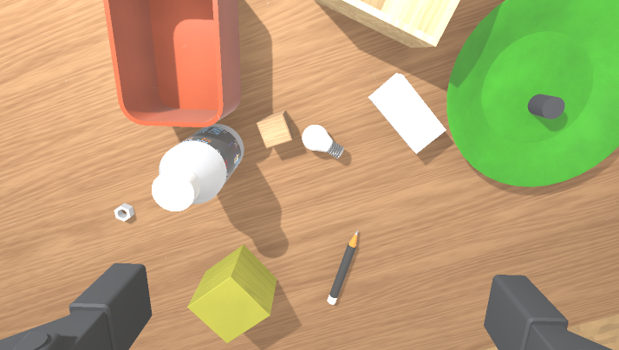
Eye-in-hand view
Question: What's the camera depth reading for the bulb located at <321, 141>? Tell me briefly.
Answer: That's 12.7 inches.

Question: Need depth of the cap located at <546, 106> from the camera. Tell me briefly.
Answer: Depth: 11.9 inches.

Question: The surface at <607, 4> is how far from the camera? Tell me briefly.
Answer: I'd estimate 11.0 inches.

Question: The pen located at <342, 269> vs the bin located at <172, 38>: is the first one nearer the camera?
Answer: no

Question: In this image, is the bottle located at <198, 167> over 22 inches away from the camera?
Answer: no

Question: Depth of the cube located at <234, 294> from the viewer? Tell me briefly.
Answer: Around 13.5 inches.

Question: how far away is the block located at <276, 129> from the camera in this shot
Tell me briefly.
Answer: 12.5 inches, roughly.

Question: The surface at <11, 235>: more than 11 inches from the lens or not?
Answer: yes

